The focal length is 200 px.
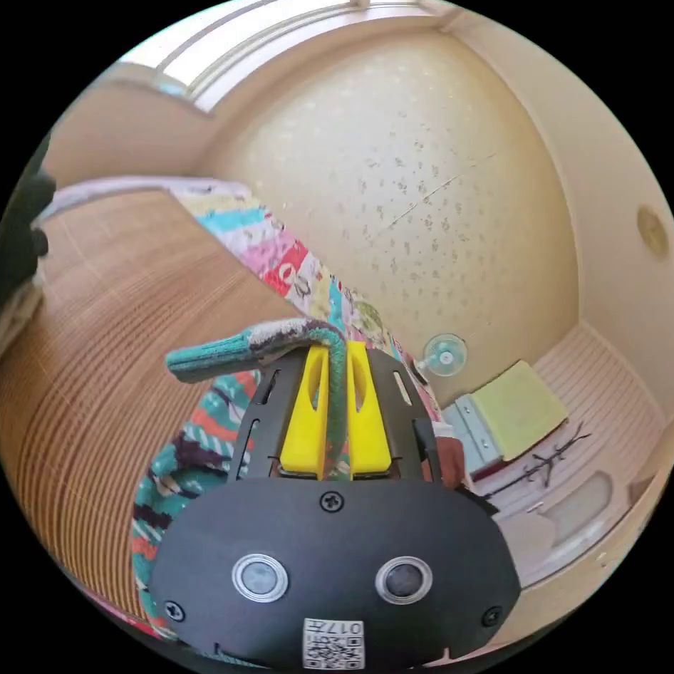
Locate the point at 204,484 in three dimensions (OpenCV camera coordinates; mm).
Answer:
(-197, 212, 207)

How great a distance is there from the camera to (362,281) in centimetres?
164.3

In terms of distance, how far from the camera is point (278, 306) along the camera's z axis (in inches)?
27.54

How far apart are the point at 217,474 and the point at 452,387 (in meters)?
2.668

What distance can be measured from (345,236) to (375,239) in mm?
235

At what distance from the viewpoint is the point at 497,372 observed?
85.68 inches

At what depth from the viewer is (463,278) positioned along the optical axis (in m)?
1.592

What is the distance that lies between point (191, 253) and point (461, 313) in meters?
2.101

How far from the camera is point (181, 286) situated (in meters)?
0.397

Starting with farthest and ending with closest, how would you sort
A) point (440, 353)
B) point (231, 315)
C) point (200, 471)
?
1. point (440, 353)
2. point (231, 315)
3. point (200, 471)

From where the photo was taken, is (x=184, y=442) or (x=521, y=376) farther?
(x=521, y=376)

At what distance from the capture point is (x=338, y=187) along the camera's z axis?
1271 mm

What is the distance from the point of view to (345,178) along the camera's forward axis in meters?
1.235

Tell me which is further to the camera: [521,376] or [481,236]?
[521,376]

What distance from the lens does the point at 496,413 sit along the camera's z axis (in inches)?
76.78

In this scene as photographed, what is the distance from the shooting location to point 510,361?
82.34 inches

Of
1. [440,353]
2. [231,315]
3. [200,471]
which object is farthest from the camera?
[440,353]

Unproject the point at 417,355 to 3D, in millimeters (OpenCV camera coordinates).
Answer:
(844, 194, 2019)

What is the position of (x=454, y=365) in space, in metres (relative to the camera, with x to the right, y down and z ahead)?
(1.048, 0.244, 1.613)

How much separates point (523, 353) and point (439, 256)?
76.90 inches

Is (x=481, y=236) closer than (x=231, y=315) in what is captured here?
No

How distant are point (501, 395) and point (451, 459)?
6.928 feet

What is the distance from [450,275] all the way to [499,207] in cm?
83.7
